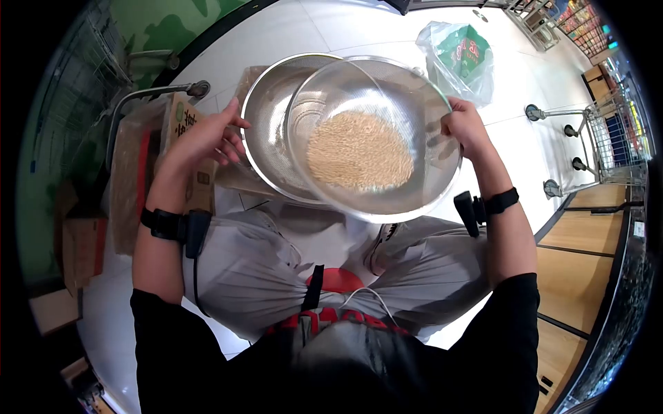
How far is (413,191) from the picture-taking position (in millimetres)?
343

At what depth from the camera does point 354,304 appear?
45.1 cm

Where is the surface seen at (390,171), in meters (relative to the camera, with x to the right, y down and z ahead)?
(0.090, -0.064, 0.362)

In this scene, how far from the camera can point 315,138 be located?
344 millimetres

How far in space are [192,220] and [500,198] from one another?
43.5cm

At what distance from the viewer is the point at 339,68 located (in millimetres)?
488

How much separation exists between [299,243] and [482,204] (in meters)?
0.644

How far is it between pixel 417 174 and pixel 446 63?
31.4 centimetres

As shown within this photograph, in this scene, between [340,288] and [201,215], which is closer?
[201,215]

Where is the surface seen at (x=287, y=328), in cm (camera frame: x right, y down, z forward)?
(-8.4, 19.7, 29.9)

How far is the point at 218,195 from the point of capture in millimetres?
762

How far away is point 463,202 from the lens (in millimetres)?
280

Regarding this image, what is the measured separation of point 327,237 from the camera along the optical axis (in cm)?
78.5

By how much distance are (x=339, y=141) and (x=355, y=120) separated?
0.056 meters

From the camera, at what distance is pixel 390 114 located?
1.238 feet

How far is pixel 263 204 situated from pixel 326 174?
1.615ft

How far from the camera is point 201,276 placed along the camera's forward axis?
0.885 feet

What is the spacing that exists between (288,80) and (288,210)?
45.8 cm

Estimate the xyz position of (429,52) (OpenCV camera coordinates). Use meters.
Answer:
(0.199, -0.343, 0.339)
